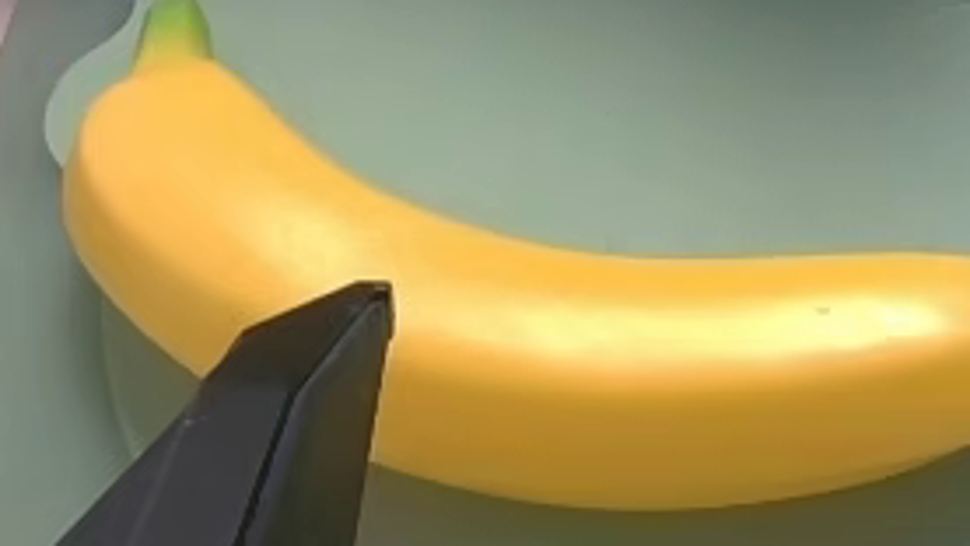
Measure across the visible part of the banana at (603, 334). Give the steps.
Real size ≈ 13.3 cm
Edge pixels: (69, 168), (965, 448)
Size in the image = sqrt((965 - 69)^2 + (448 - 168)^2) = 939 px
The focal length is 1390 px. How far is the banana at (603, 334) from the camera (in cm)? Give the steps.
Distance from the camera = focal length * real size / size in the image = 1390 * 13.3 / 939 = 19.7 cm
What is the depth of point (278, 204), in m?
0.20
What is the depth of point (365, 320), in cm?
11.7
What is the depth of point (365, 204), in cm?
20.1
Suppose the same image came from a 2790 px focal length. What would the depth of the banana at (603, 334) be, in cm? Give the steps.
Distance from the camera = focal length * real size / size in the image = 2790 * 13.3 / 939 = 39.5 cm
